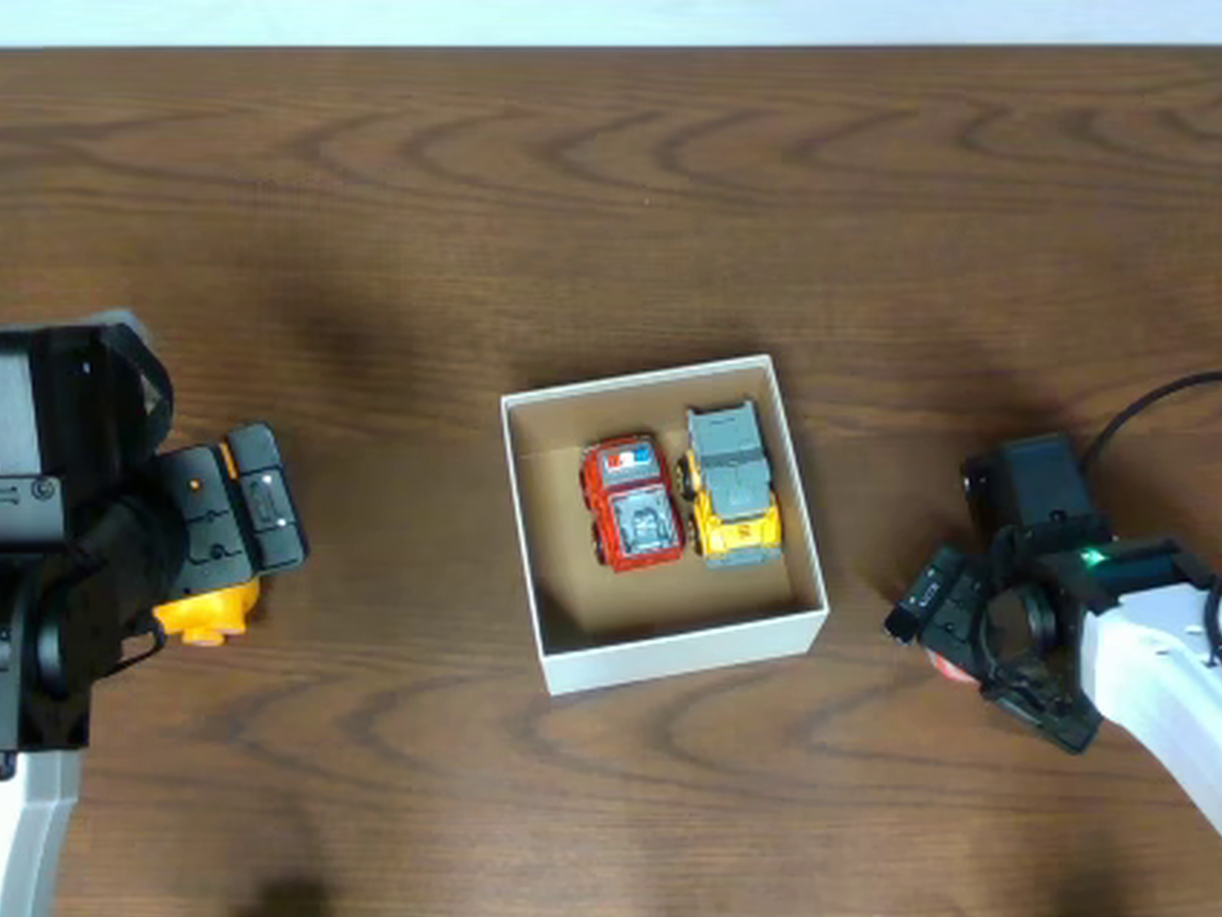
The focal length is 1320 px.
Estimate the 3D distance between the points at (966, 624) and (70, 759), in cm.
54.2
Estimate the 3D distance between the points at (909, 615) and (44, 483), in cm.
54.7
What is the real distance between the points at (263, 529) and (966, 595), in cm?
43.2
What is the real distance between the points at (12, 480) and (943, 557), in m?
0.568
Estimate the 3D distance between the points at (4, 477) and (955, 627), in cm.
55.4
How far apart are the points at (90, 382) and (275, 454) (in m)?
0.134
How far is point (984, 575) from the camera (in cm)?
80.7
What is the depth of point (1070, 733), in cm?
80.4
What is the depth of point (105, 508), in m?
0.519
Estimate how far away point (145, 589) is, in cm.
53.0
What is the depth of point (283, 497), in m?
0.599
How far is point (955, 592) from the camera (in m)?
0.805
